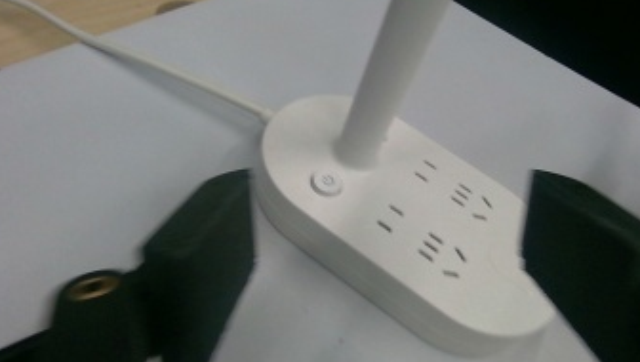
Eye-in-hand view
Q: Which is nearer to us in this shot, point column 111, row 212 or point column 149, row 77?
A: Point column 111, row 212
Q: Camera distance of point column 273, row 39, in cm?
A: Roughly 33.2 cm
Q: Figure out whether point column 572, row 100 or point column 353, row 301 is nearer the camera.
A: Point column 353, row 301
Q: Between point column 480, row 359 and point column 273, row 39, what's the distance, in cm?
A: Roughly 26.8 cm
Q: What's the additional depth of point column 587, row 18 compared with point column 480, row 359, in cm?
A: Roughly 27.7 cm
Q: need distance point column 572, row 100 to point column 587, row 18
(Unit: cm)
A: Roughly 17.9 cm
